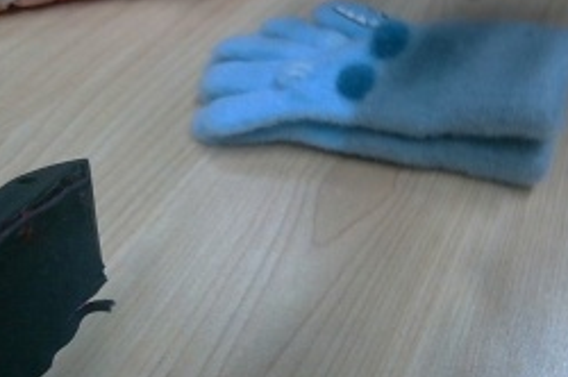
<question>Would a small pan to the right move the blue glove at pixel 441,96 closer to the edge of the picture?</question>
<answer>No.</answer>
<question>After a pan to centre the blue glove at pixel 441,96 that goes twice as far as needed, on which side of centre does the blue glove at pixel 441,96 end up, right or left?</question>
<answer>Left.</answer>
